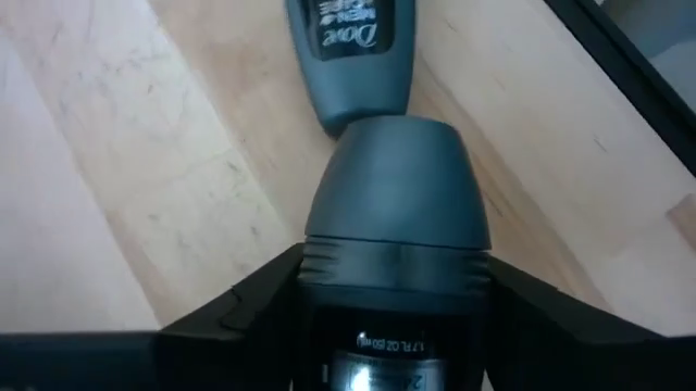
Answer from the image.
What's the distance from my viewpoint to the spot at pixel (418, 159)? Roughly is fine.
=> 8 cm
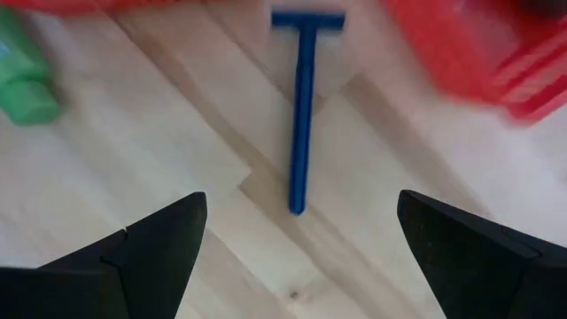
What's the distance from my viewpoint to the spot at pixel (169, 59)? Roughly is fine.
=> 17 cm
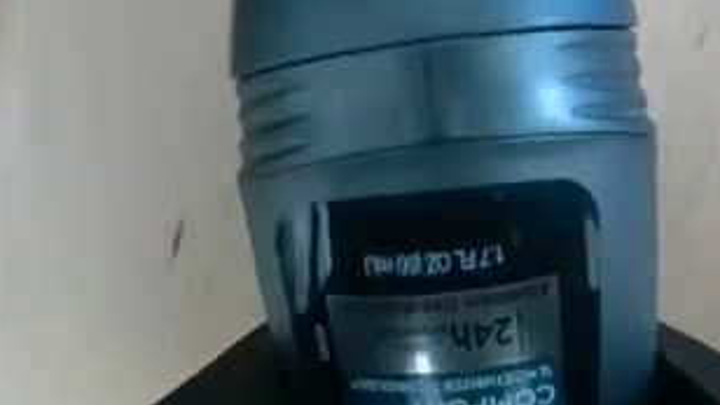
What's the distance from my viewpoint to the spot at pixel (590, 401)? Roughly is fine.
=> 8 cm
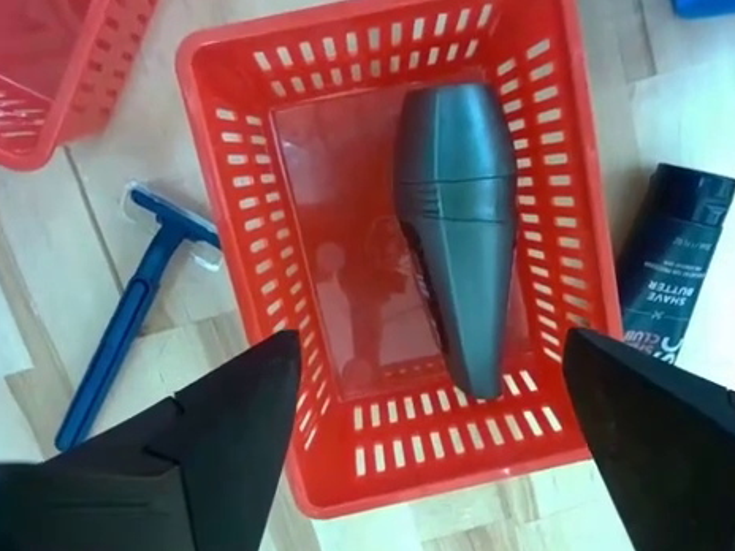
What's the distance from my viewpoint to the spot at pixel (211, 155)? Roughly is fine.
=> 15 cm
